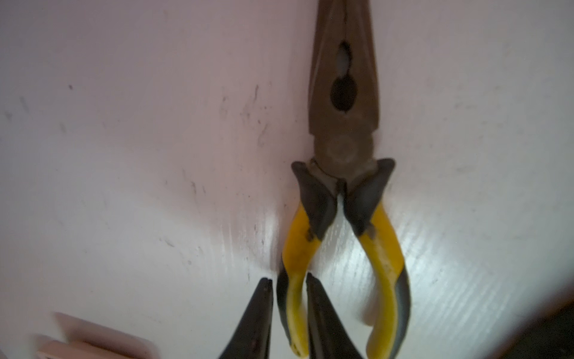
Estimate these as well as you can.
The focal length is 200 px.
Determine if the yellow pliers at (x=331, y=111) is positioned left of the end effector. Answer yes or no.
No
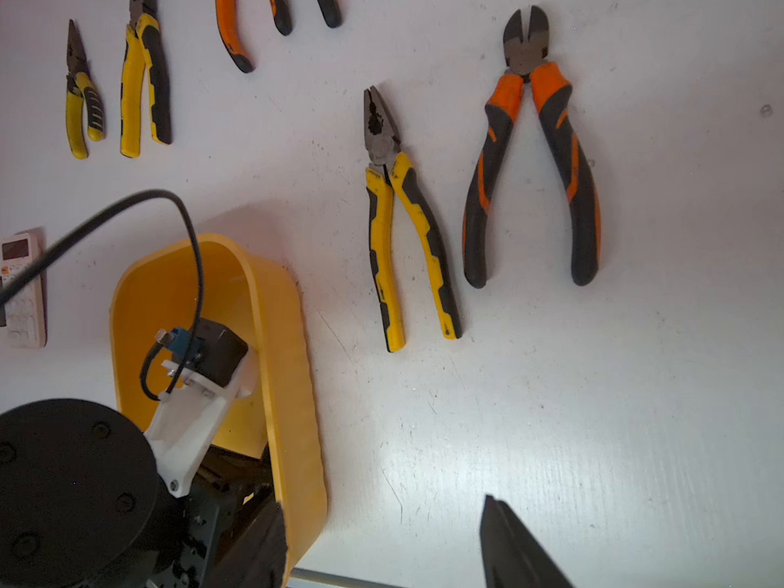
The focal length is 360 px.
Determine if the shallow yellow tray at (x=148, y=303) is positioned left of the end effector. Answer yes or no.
Yes
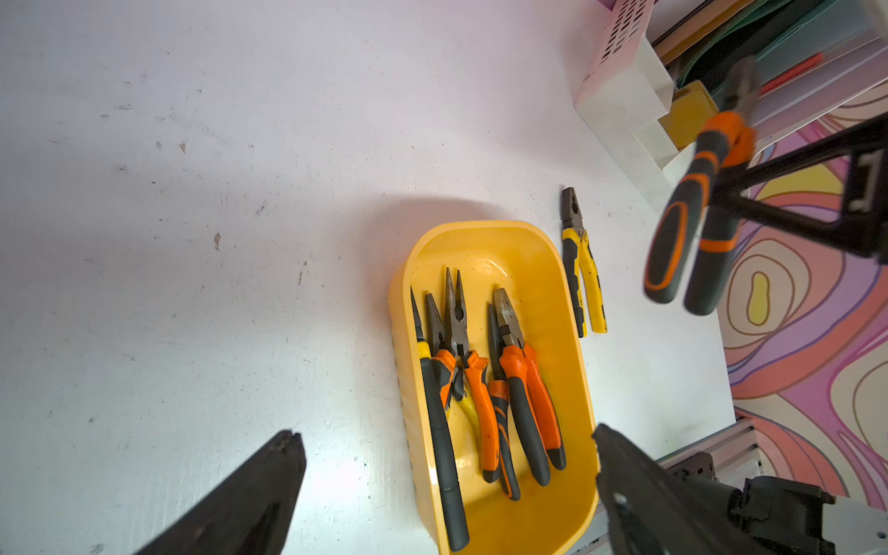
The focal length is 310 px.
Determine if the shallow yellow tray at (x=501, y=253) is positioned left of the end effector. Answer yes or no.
No
